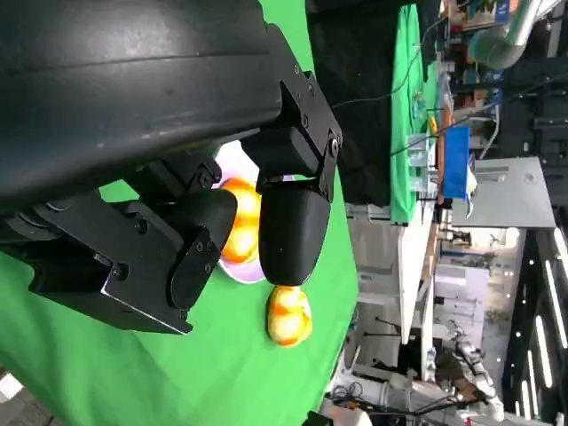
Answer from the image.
farther item, the surface at <438, 70> vs the surface at <555, 358>: surface at <555, 358>
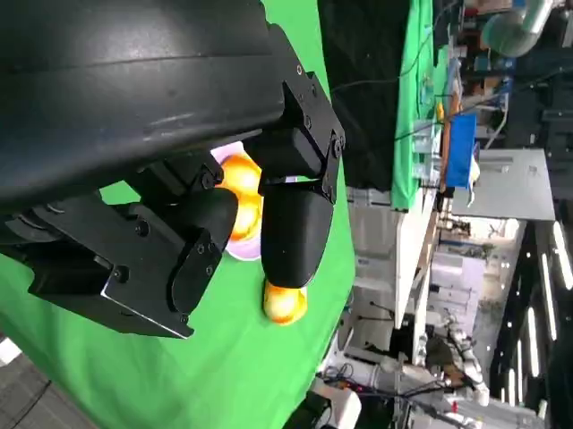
farther item, the surface at <440, 171> vs the surface at <460, 382>: surface at <460, 382>
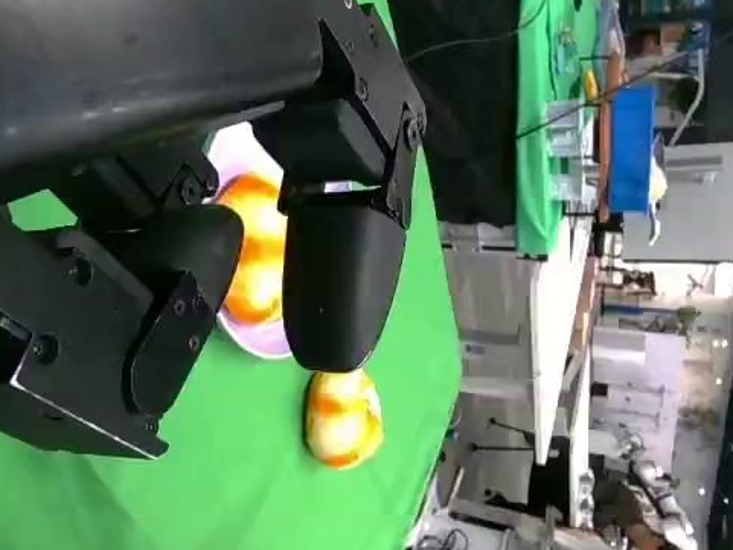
farther item, the surface at <531, 316> vs the surface at <364, 543>: surface at <531, 316>
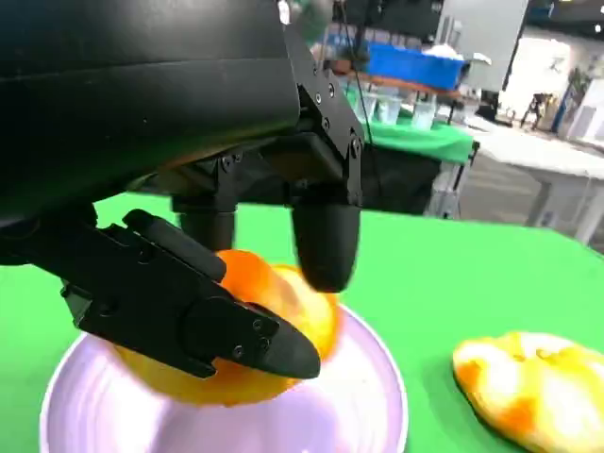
farther item, the surface at <162, 354> vs the surface at <579, 356>: surface at <579, 356>
